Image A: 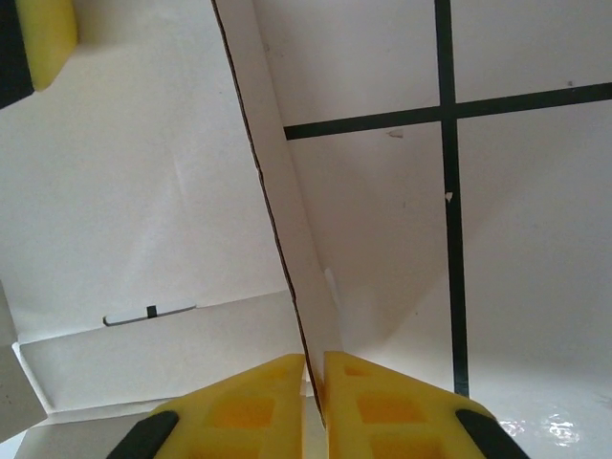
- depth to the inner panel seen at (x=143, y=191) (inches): 5.0
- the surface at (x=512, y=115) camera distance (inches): 3.8
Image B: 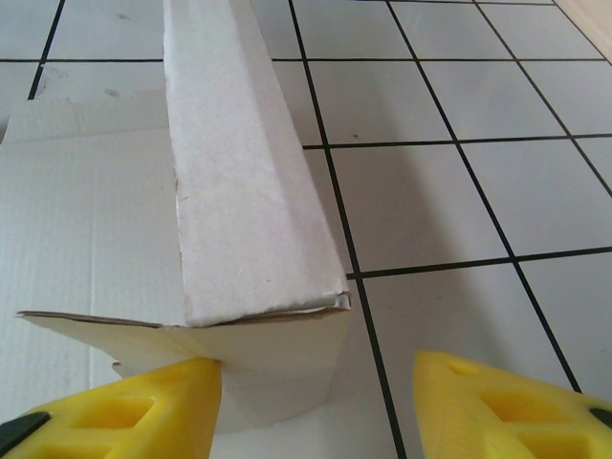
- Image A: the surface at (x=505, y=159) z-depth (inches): 3.8
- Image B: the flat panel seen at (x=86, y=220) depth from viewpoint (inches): 8.5
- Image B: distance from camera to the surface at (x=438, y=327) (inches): 8.0
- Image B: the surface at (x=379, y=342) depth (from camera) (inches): 7.7
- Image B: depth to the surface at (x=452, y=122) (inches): 11.5
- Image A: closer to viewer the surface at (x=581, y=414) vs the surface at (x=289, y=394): surface at (x=289, y=394)
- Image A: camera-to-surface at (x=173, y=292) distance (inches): 5.0
